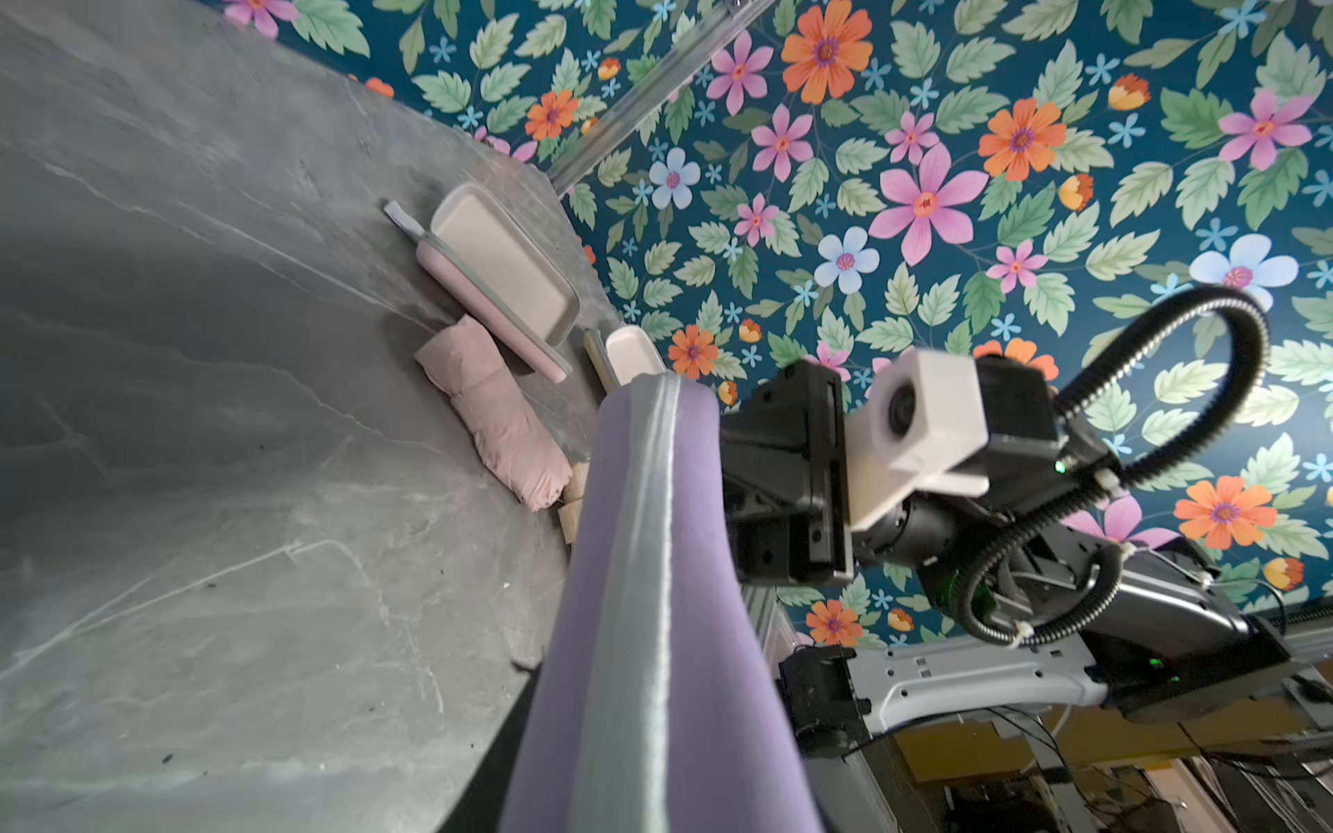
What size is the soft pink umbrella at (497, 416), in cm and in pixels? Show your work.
True size ≈ 15.6 cm
Endpoints: (442, 330), (553, 502)
Apparent size = √((553 − 442)² + (502 − 330)²) = 205 px
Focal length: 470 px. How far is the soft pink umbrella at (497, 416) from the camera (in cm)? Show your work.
Distance = focal length × true size ÷ apparent size = 470 × 15.6 ÷ 205 = 35.8 cm
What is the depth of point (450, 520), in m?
0.34
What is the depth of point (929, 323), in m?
0.68
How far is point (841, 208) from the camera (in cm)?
69.1
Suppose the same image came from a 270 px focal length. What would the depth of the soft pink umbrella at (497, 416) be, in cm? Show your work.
Distance = focal length × true size ÷ apparent size = 270 × 15.6 ÷ 205 = 20.5 cm
